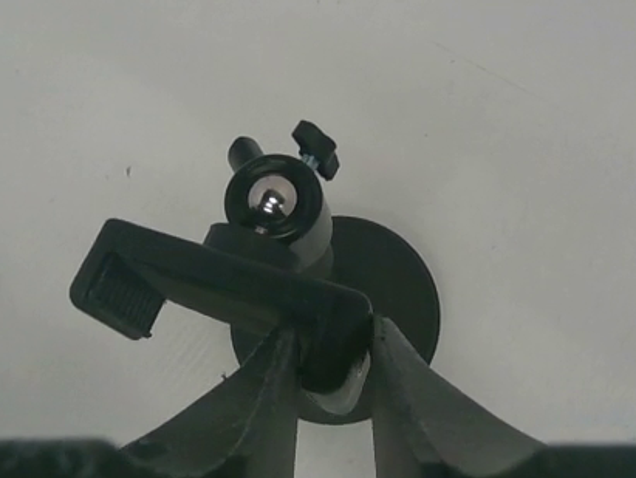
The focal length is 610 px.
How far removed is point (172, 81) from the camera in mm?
391

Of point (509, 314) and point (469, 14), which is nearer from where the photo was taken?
point (509, 314)

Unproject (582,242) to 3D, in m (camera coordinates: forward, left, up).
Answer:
(0.326, -0.146, -0.002)

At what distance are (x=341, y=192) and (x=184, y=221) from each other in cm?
9.3

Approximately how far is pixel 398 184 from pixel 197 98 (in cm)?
13.9

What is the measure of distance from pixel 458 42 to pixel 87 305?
0.997ft

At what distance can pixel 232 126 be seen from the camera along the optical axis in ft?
1.230

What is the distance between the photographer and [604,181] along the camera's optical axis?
336 millimetres

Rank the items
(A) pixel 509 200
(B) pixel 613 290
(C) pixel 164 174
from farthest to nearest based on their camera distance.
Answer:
(C) pixel 164 174, (A) pixel 509 200, (B) pixel 613 290

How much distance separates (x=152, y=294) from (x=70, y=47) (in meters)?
0.313

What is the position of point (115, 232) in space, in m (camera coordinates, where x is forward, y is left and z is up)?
(0.153, 0.051, 0.001)

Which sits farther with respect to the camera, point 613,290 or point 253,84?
point 253,84

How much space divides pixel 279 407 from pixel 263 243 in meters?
0.065

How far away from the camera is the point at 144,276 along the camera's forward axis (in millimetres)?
153

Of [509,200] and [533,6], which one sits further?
[533,6]

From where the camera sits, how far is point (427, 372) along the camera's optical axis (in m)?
0.106

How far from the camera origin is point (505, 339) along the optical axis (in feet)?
1.030

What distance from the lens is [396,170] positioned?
0.353m

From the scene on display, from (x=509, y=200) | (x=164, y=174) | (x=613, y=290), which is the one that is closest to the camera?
(x=613, y=290)

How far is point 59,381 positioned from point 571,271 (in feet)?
0.942

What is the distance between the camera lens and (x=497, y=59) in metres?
0.369

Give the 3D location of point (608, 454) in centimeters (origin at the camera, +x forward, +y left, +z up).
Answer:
(3.3, -1.6, -1.2)

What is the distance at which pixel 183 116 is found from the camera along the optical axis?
0.381 m
